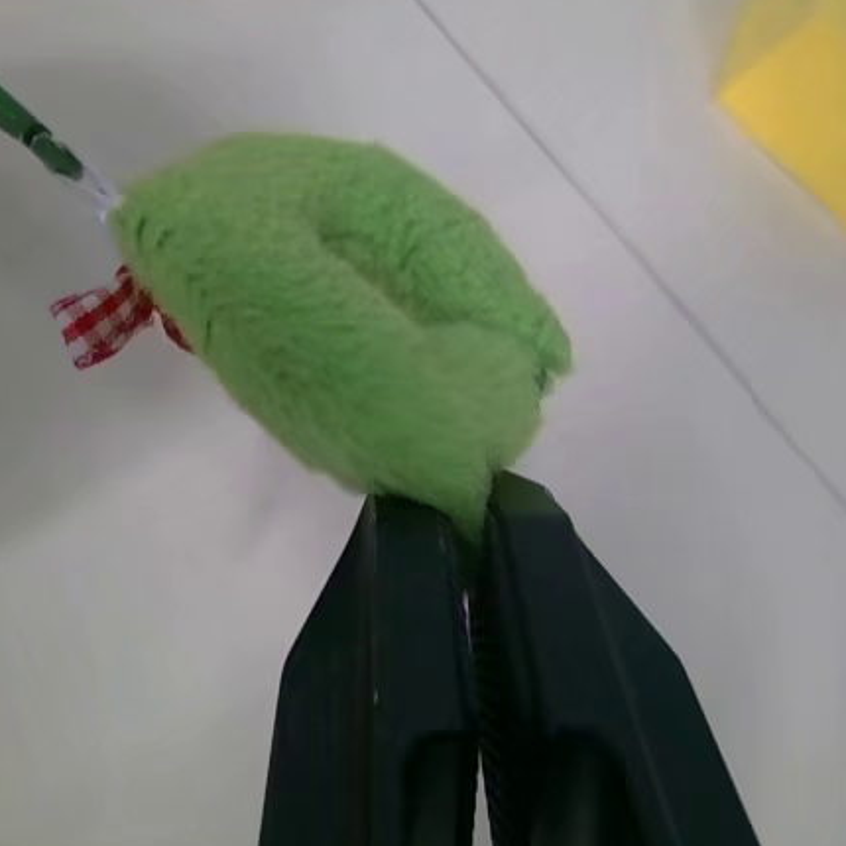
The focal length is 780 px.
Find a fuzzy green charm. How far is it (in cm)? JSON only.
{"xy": [345, 296], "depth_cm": 8.6}
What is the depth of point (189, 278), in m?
0.087
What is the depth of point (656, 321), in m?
0.282
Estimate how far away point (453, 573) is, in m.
0.070
